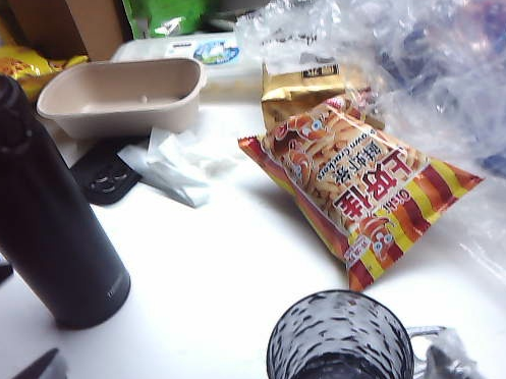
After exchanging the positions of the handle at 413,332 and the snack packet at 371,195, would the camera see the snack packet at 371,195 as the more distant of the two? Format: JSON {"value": "no"}
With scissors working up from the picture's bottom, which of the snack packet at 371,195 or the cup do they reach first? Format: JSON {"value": "the cup"}
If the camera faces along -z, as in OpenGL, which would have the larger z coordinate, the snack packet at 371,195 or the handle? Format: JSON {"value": "the handle"}
